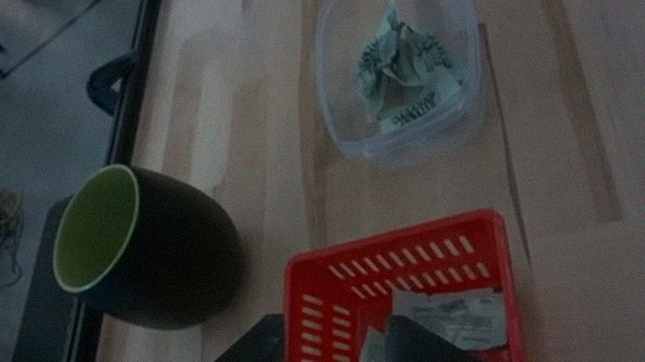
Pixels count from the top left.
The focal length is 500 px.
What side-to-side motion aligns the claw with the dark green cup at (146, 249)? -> left by 9.4 centimeters
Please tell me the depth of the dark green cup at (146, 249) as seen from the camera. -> 28.7 centimeters
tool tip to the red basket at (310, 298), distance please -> 16.0 centimeters
